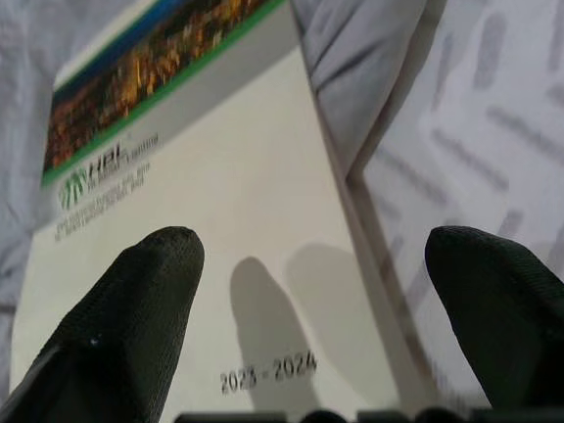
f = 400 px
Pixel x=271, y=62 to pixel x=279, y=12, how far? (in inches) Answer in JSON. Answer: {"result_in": 0.9}
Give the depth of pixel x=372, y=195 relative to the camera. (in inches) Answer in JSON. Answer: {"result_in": 5.7}
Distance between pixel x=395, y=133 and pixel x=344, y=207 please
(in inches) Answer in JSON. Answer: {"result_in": 1.6}
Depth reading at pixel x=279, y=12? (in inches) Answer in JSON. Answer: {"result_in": 6.3}
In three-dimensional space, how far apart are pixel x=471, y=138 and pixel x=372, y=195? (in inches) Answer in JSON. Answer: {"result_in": 1.5}
